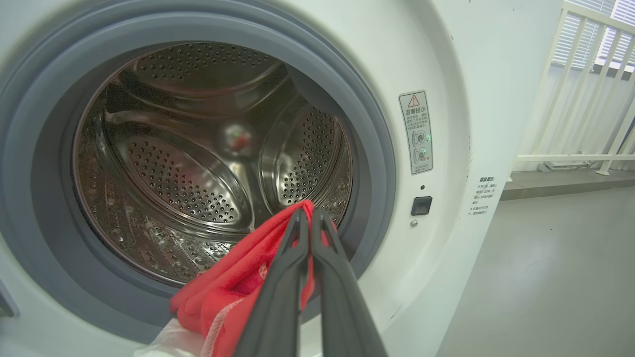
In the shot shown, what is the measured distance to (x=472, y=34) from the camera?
0.164 m

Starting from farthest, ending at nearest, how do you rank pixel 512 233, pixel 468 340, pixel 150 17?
pixel 512 233 > pixel 468 340 > pixel 150 17

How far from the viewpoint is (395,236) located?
0.267m

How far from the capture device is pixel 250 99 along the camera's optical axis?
48.9 cm

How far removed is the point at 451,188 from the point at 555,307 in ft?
3.072

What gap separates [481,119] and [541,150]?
6.278 feet

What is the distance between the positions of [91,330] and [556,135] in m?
2.261

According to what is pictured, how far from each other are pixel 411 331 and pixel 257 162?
0.433m

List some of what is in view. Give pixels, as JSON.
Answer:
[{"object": "grey gasket", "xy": [377, 149]}]

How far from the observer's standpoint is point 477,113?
19.6 cm

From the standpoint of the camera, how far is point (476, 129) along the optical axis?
0.203 metres

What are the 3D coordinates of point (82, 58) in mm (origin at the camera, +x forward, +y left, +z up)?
(139, 147, 82)

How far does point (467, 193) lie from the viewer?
0.771 feet

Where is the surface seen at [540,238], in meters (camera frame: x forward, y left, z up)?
(1.116, -1.068, -0.231)

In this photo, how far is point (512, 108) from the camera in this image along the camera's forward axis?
0.633ft

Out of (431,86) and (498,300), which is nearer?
(431,86)

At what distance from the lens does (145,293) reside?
256 mm

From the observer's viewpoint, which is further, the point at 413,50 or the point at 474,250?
the point at 474,250
